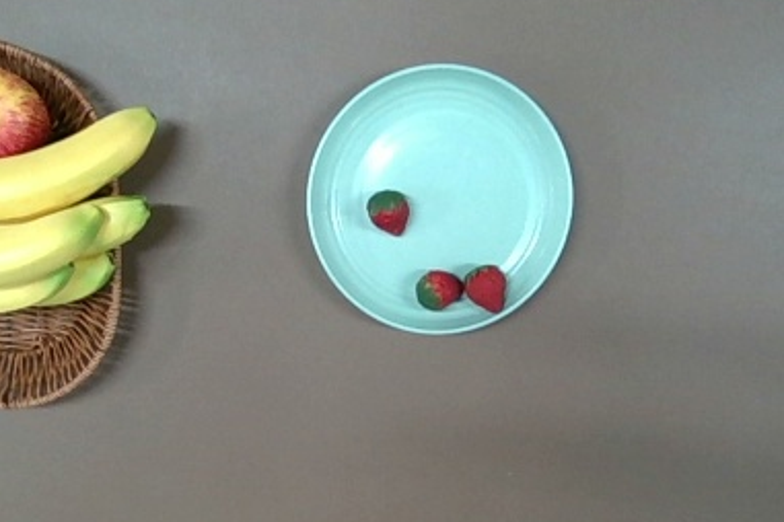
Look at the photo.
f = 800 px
- true distance the bumpy red strawberry at pixel [486, 282] to the smooth round mint plate at pixel [449, 136] (millimetres): 114
- the smooth round mint plate at pixel [449, 136] physical width (millimetres): 199
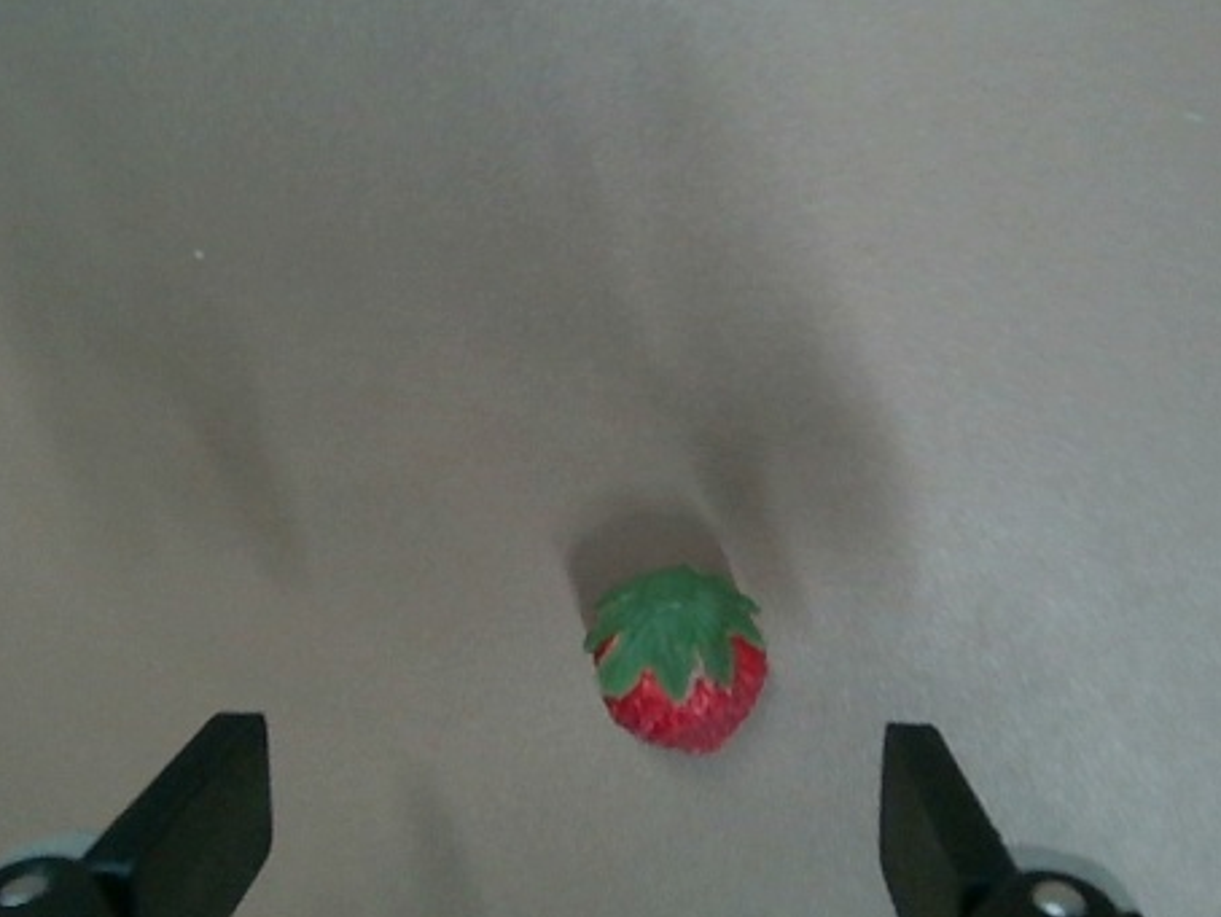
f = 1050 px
- the bumpy red strawberry at pixel [673, 644] physical width (millimetres): 31
